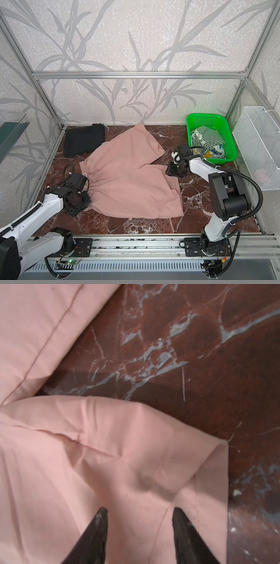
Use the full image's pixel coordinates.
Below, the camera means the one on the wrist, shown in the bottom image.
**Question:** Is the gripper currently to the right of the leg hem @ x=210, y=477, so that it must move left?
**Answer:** Nope.

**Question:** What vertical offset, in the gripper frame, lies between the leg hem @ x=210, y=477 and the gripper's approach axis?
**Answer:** Up 1.1 centimetres.

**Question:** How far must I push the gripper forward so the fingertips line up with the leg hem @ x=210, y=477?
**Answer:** 1.6 centimetres.

